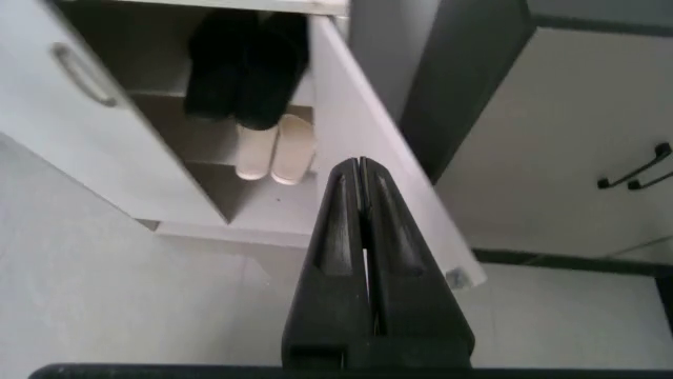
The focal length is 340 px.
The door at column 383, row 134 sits 27.0 cm from the camera.
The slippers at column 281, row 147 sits 78.8 cm from the camera.
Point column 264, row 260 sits 111.6 cm from the camera.
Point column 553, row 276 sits 110.4 cm from the camera.
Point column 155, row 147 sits 58.2 cm from the camera.
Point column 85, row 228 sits 114.5 cm from the camera.
